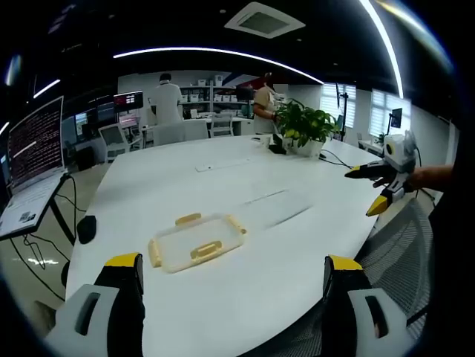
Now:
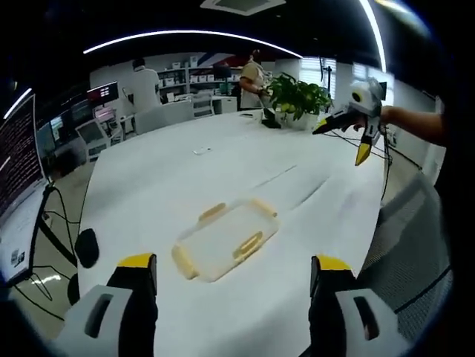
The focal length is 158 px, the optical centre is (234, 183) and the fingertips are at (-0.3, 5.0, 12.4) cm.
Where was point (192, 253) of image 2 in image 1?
[162, 248]
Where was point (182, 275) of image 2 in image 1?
[151, 264]
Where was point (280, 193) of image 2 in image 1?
[258, 213]
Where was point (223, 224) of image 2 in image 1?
[196, 231]
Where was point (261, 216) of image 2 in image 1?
[231, 230]
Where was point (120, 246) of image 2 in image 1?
[114, 234]
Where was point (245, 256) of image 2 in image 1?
[203, 259]
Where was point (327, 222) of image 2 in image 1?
[295, 245]
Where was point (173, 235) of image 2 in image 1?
[153, 232]
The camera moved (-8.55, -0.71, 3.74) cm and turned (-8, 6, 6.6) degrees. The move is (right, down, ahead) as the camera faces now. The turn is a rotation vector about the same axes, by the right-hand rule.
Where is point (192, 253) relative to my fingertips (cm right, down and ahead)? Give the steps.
Same point in image 1: (162, 248)
Lens distortion: too large to triangulate
Depth ~ 23.8 cm
Right of the camera ~ -7.0 cm
Down from the camera ~ 11.6 cm
From the fingertips = (right, down, depth) - fingertips = (-7.0, 11.6, 23.8) - (-0.3, 5.0, 12.4) = (-6.7, 6.6, 11.4) cm
If I closed now, would that point be between the fingertips? no
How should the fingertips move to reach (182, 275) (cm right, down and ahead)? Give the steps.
Same point in image 1: (151, 264)
Lens distortion: too large to triangulate
Depth ~ 20.4 cm
Right of the camera ~ -8.1 cm
Down from the camera ~ 14.2 cm
From the fingertips = (right, down, depth) - fingertips = (-8.1, 14.2, 20.4) - (-0.3, 5.0, 12.4) = (-7.8, 9.2, 8.0) cm
If I closed now, would that point be between the fingertips? no
